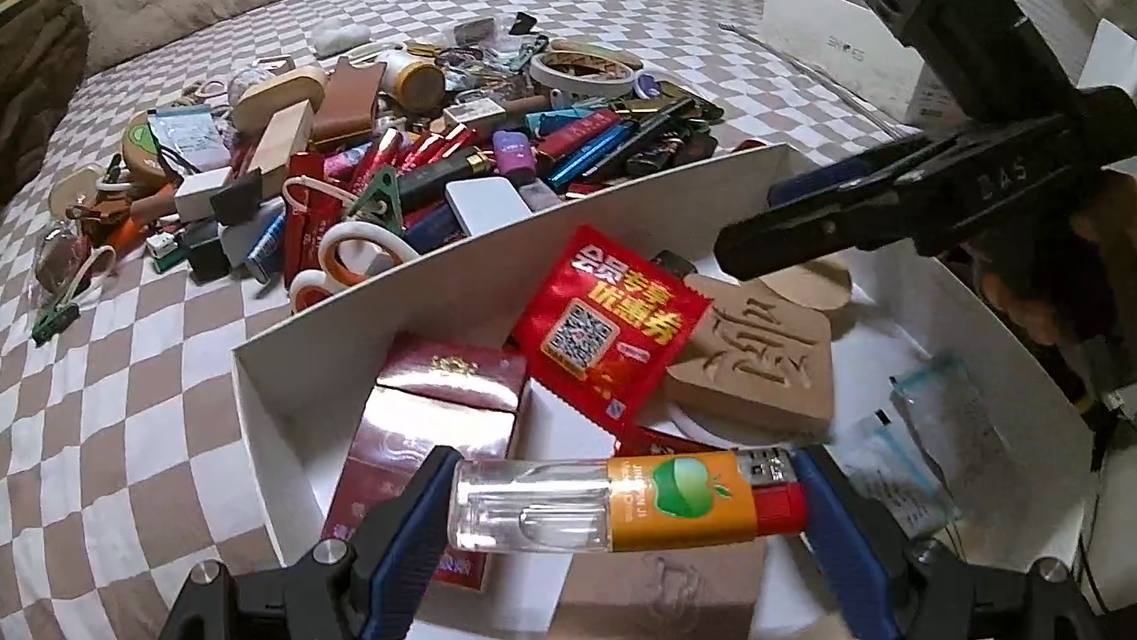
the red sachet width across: 6.2 centimetres.
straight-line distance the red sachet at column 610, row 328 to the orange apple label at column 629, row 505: 9.7 centimetres.
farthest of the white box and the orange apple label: The white box.
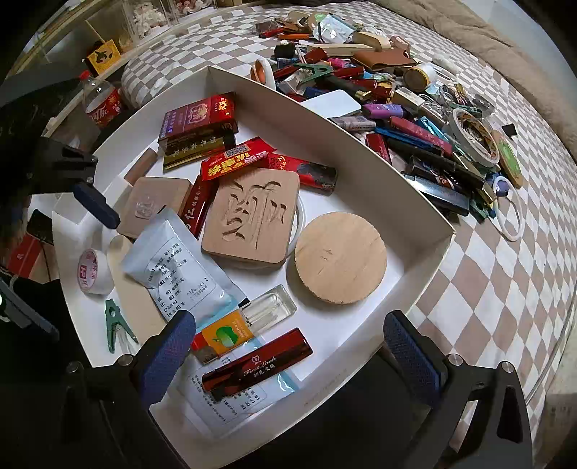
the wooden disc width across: 6.7 centimetres.
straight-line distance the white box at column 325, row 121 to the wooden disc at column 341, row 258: 10.8 centimetres.
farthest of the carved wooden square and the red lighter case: The carved wooden square.
